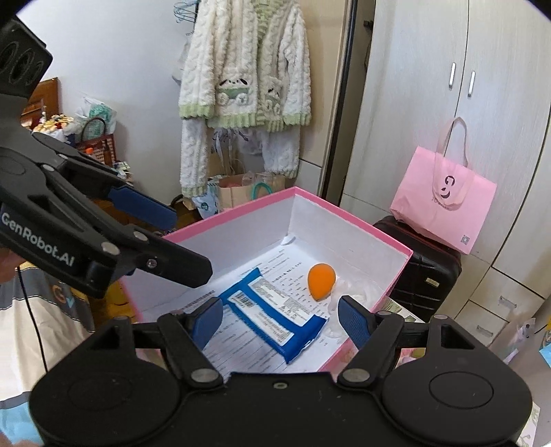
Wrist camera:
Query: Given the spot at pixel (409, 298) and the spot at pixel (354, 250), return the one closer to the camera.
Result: spot at pixel (354, 250)
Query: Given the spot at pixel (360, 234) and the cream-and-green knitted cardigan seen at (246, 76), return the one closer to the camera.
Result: spot at pixel (360, 234)
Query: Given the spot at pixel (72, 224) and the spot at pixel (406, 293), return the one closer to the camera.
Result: spot at pixel (72, 224)
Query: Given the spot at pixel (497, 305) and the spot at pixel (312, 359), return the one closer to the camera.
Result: spot at pixel (312, 359)
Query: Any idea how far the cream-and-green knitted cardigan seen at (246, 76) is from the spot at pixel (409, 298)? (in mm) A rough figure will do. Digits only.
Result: 957
